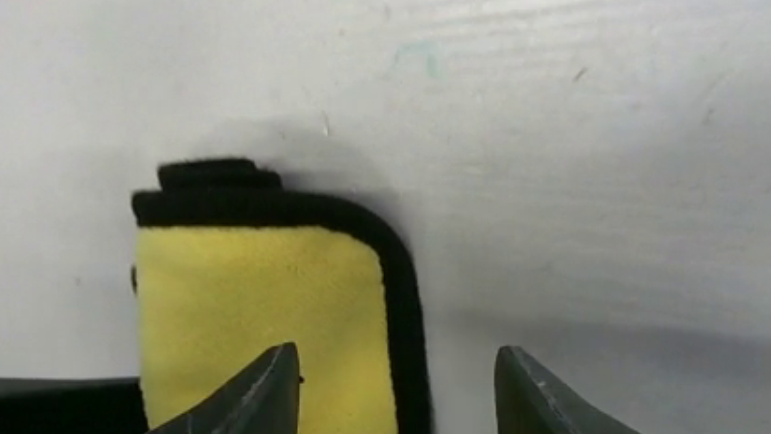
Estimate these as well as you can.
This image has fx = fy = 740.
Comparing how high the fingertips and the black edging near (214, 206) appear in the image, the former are lower.
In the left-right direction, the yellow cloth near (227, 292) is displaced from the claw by 5 centimetres left.
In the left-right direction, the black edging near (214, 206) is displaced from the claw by 5 centimetres left.
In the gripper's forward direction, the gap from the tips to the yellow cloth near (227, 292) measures 4 centimetres.
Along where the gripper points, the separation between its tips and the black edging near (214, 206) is 6 centimetres.
